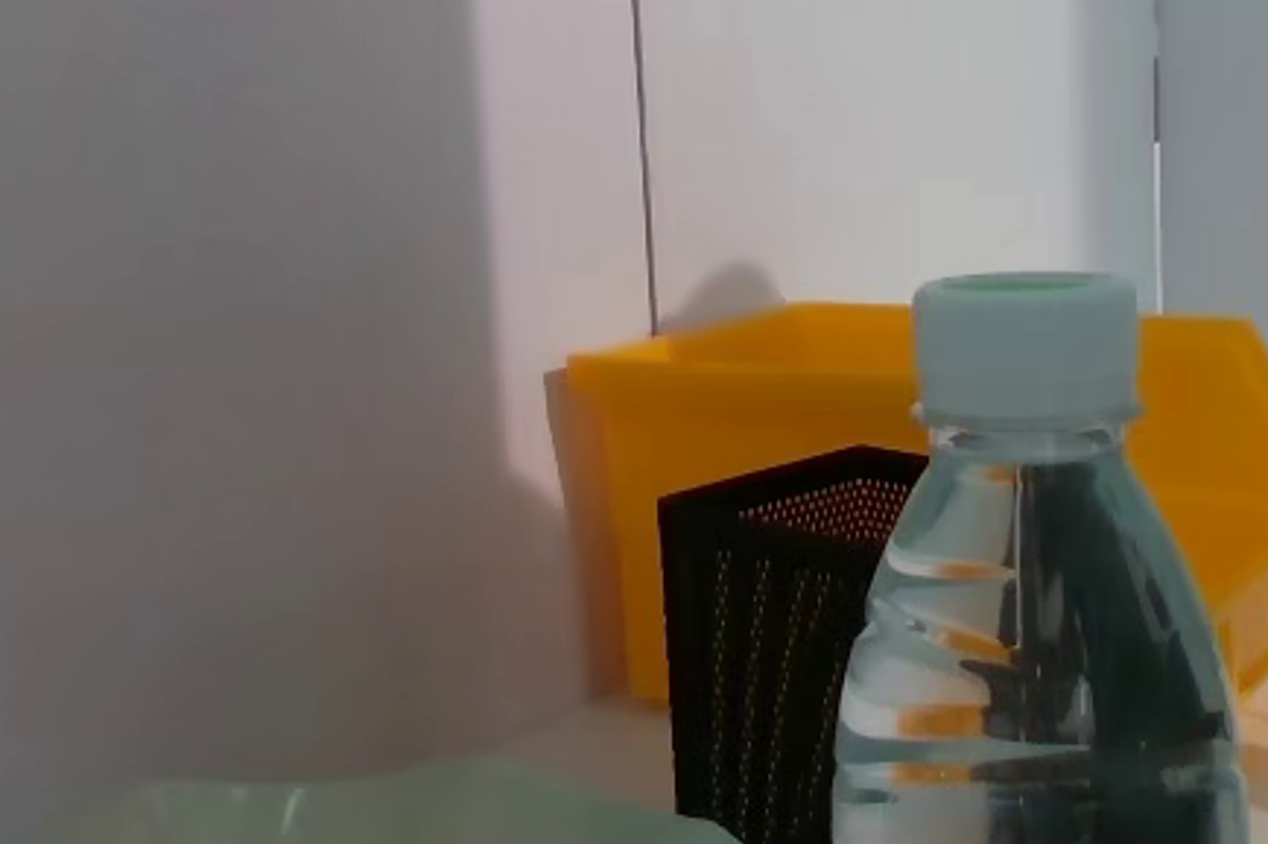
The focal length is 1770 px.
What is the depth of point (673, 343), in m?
0.62
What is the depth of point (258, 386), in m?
0.49
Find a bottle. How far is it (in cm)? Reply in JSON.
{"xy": [1038, 787], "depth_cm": 23.3}
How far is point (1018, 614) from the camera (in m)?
0.24
